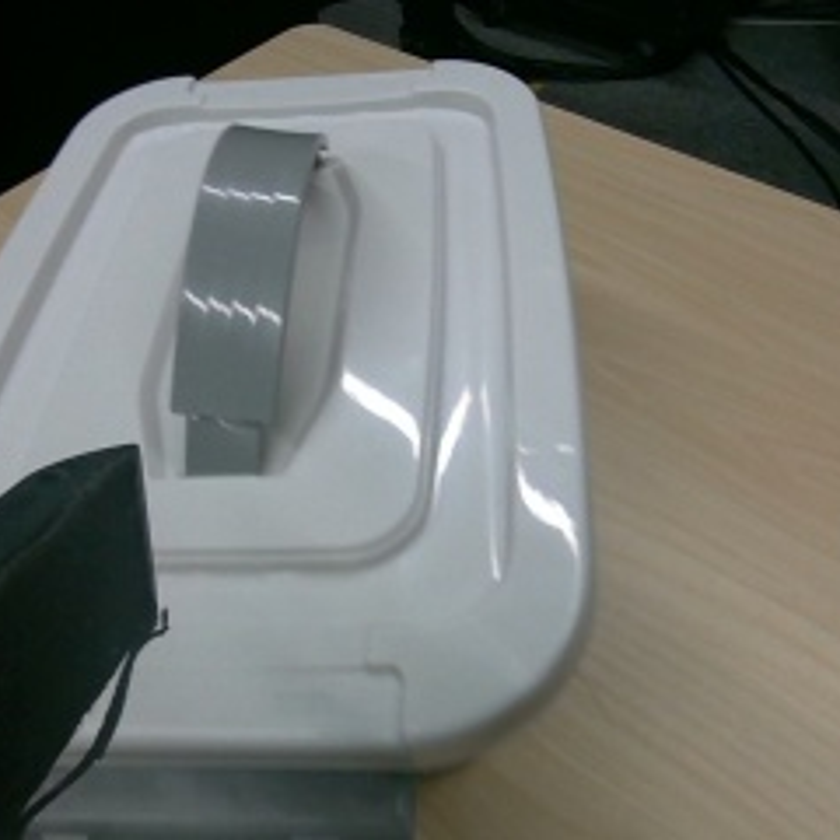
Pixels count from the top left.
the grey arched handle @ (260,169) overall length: 0.101 metres
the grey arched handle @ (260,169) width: 0.027 metres
